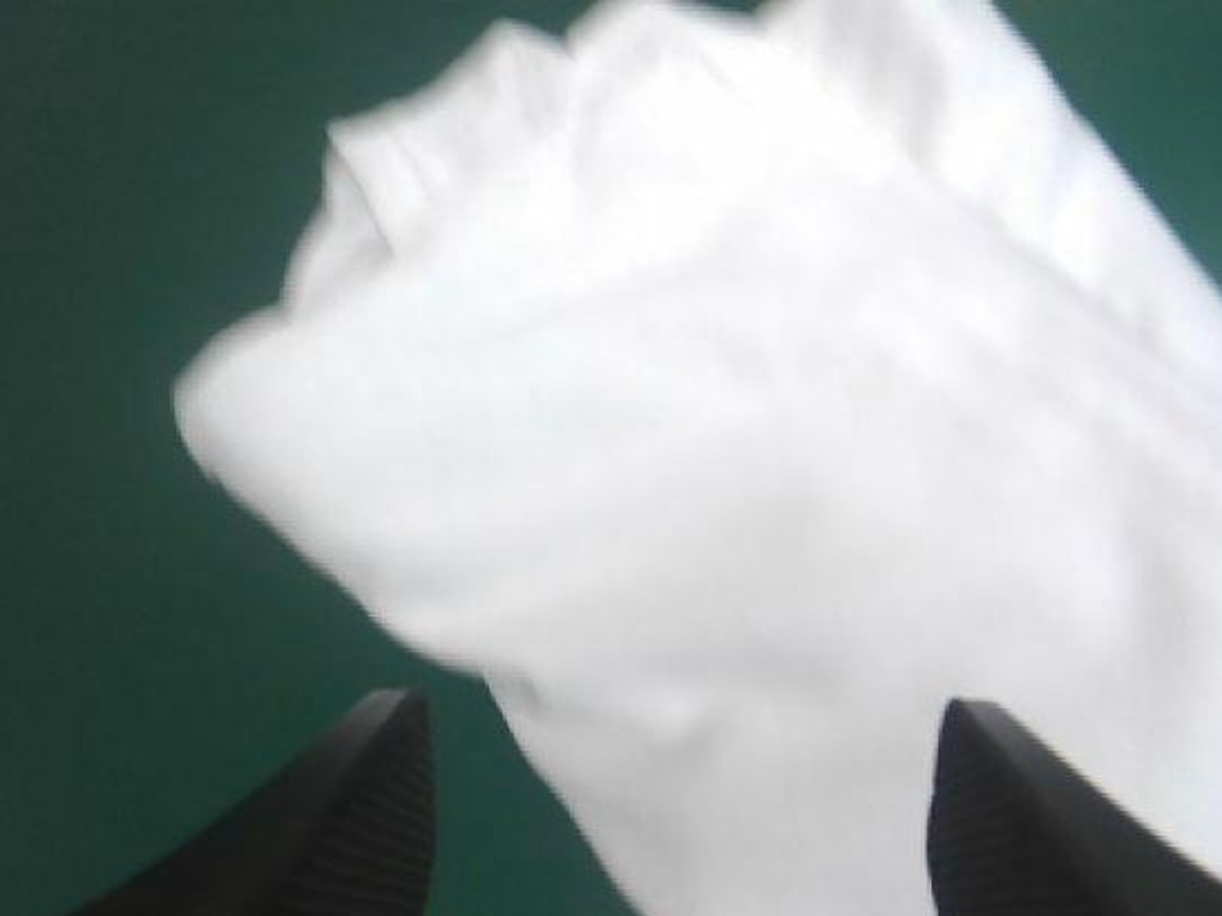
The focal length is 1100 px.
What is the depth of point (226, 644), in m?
0.29
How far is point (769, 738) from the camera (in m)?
0.25
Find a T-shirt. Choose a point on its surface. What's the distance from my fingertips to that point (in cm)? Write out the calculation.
Where the fingertips would meet: at (682, 774), depth ≈ 12.2 cm
T-shirt: at (807, 514), depth ≈ 25.3 cm
Forward = object depth − fingertip depth = 25.3 − 12.2 = 13.1 cm
Right of the fingertips ≈ 3.0 cm
Down from the fingertips ≈ -2.5 cm
Straight-line distance = √(forward² + right² + down²) = √(13.1² + 3.0² + (-2.5)²) = 13.7 cm
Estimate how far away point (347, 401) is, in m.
0.30
